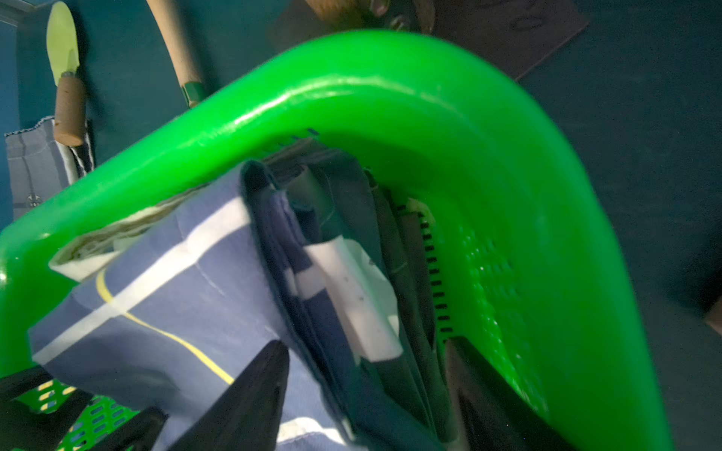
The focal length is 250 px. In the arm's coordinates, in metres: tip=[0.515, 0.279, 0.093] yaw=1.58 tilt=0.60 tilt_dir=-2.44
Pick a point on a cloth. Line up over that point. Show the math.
Cloth: at (154, 334)
Spot straight below the gripper: (407, 300)
Error right in the picture ≈ -0.094 m
Error up in the picture ≈ 0.000 m
Picture right, in the arm's axes = (cos(yaw), sin(yaw)) = (cos(1.58), sin(1.58)) = (-0.009, 1.000)
Picture up, in the arm's axes = (-sin(yaw), cos(yaw)) = (-1.000, -0.009)
Move = error right × picture right + error up × picture up = -0.094 × (-0.009, 1.000) + 0.000 × (-1.000, -0.009) = (0.001, -0.094) m
Goal = tip + move = (0.515, 0.279) + (0.001, -0.094) = (0.516, 0.185) m
Distance to move = √(0.001² + (-0.094)²) = 0.094 m
Already lined up (within 0.02 m)? 0.094 ≥ 0.02, so no
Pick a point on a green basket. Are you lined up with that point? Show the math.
Green basket: at (397, 97)
Spot straight below the gripper: (407, 300)
Error right in the picture ≈ 0.017 m (measured in the arm's xy plane; from this camera angle, the point appears left of the landing spot)
Error up in the picture ≈ 0.084 m
Picture right, in the arm's axes = (cos(yaw), sin(yaw)) = (cos(1.58), sin(1.58)) = (-0.009, 1.000)
Picture up, in the arm's axes = (-sin(yaw), cos(yaw)) = (-1.000, -0.009)
Move = error right × picture right + error up × picture up = 0.017 × (-0.009, 1.000) + 0.084 × (-1.000, -0.009) = (-0.084, 0.016) m
Goal = tip + move = (0.515, 0.279) + (-0.084, 0.016) = (0.431, 0.295) m
Distance to move = √((-0.084)² + 0.016²) = 0.086 m
Lined up (within 0.02 m)? 0.086 ≥ 0.02, so no
